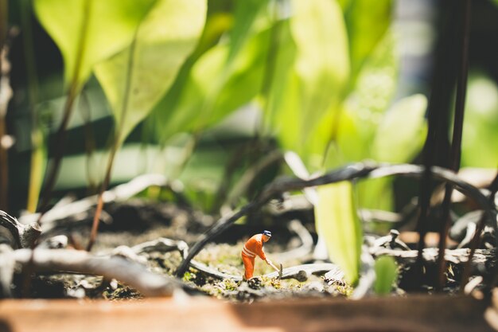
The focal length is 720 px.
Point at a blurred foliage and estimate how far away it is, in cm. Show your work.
Pixel: (385, 275)
Opposite edges: (382, 294), (387, 255)
Size in pixels = sqrt((387 - 382)^2 + (294 - 255)^2) = 39 px
Real size: about 1.4 cm
Distance from the camera = focal length * real size / size in pixels = 720 * 1.4 / 39 = 25.8 cm
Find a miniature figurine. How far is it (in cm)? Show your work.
Pixel: (254, 251)
Opposite edges: (247, 279), (265, 230)
Size in pixels = sqrt((265 - 247)^2 + (279 - 230)^2) = 52 px
Real size: about 1.8 cm
Distance from the camera = focal length * real size / size in pixels = 720 * 1.8 / 52 = 24.9 cm
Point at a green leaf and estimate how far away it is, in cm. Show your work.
Pixel: (340, 227)
Opposite edges: (331, 184), (352, 283)
Size in pixels = sqrt((352 - 331)^2 + (283 - 184)^2) = 101 px
Real size: about 3.7 cm
Distance from the camera = focal length * real size / size in pixels = 720 * 3.7 / 101 = 26.4 cm
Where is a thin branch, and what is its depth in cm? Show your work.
Pixel: (115, 141)
Opposite edges: (88, 251), (139, 25)
Size in pixels = sqrt((139 - 88)^2 + (251 - 25)^2) = 232 px
Real size: about 10.1 cm
Distance from the camera = focal length * real size / size in pixels = 720 * 10.1 / 232 = 31.3 cm
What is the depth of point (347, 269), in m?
0.257
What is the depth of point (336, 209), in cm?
26.6
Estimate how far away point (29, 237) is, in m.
0.253
